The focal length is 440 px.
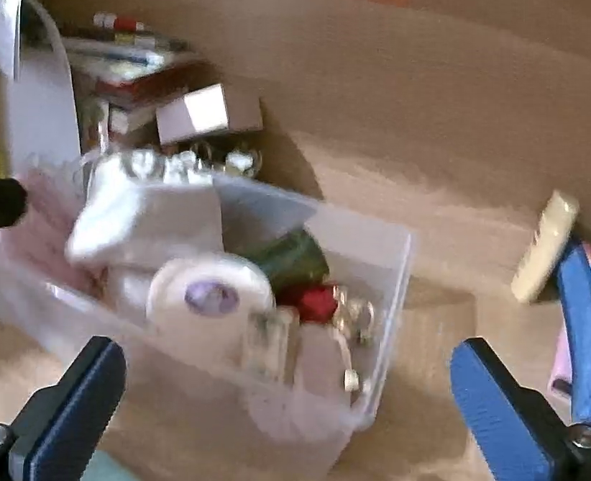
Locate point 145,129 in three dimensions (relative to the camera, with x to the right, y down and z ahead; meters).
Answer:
(-0.133, -0.098, 0.371)

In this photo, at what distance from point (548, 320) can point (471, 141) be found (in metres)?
0.172

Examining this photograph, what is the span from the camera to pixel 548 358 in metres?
0.305

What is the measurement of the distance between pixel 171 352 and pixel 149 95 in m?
0.246

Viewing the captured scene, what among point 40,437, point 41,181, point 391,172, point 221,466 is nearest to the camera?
point 40,437

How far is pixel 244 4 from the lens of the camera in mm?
365

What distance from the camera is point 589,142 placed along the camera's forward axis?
31.5 cm

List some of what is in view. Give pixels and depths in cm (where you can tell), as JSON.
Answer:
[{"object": "white drawstring pouch", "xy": [142, 209], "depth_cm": 25.2}, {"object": "white tape roll", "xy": [214, 302], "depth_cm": 22.9}, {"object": "cream bottle", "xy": [545, 252], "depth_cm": 32.6}, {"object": "clear plastic bin", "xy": [387, 295]}, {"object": "dark green jar", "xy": [293, 255], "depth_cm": 28.9}]

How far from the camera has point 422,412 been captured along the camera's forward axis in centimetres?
26.0

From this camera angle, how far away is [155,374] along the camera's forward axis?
0.694ft

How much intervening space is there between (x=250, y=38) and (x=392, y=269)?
24.5 centimetres

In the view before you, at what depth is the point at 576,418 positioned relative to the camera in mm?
222

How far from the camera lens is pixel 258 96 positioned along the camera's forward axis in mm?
407

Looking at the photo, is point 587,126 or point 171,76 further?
point 171,76

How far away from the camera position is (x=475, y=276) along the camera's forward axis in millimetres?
386

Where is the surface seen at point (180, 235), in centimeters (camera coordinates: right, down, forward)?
(-7.2, -0.3, 27.2)

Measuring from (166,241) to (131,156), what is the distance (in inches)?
2.68

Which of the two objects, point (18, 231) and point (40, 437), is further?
point (18, 231)
